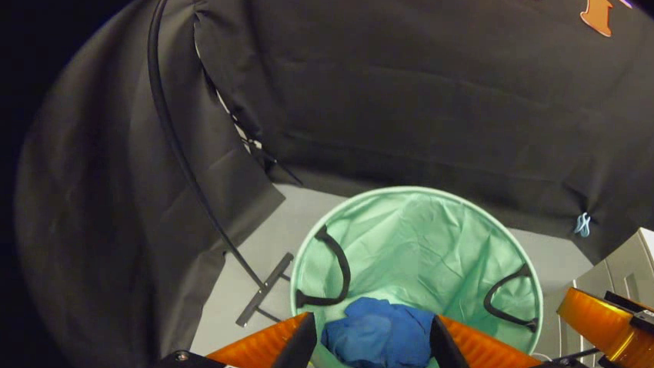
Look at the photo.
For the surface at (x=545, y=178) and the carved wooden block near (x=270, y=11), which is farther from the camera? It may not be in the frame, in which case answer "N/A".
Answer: N/A
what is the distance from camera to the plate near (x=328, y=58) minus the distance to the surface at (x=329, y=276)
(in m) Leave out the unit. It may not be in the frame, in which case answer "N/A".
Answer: N/A
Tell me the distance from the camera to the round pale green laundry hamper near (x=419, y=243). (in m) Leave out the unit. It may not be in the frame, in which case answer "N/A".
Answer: 0.445
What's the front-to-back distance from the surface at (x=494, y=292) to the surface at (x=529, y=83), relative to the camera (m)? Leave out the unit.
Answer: 0.178
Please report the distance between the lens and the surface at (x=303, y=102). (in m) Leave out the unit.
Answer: 0.762
